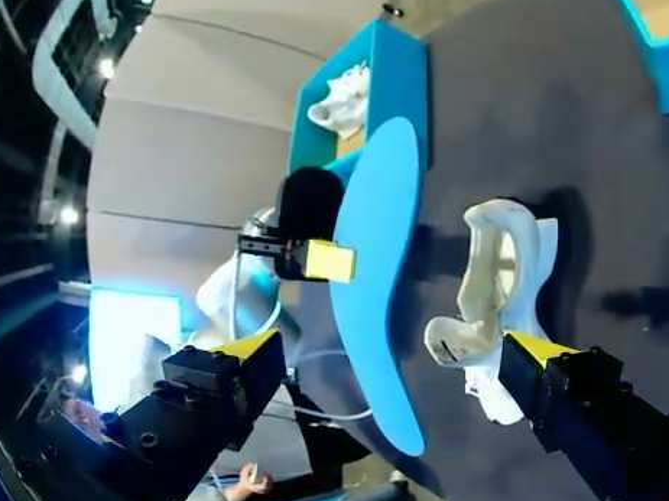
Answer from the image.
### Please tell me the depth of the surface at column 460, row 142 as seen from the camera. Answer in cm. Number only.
45.3

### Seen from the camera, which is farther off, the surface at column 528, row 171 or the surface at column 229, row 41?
surface at column 229, row 41

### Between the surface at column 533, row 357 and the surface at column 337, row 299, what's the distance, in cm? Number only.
15.8

